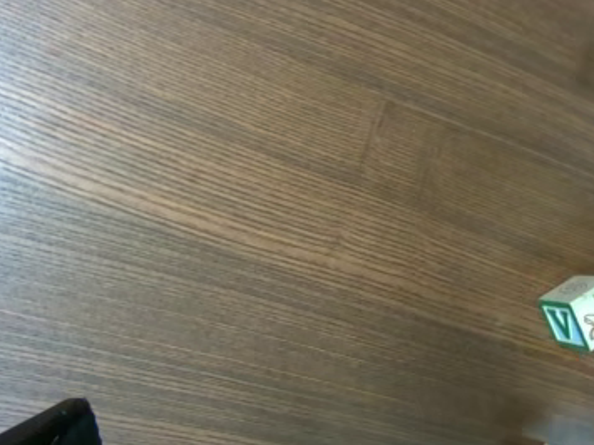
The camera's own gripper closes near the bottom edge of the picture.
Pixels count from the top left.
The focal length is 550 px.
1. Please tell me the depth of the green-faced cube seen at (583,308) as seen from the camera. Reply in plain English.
From where the picture was taken, the green-faced cube seen at (583,308) is about 28.3 cm away.
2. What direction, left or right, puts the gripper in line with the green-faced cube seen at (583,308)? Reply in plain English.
To grasp the green-faced cube seen at (583,308), the jaws have to slide right.
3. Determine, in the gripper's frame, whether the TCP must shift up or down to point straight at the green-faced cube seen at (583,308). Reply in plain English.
For pointing at the green-faced cube seen at (583,308), the required vertical shift in the gripper's frame is down.
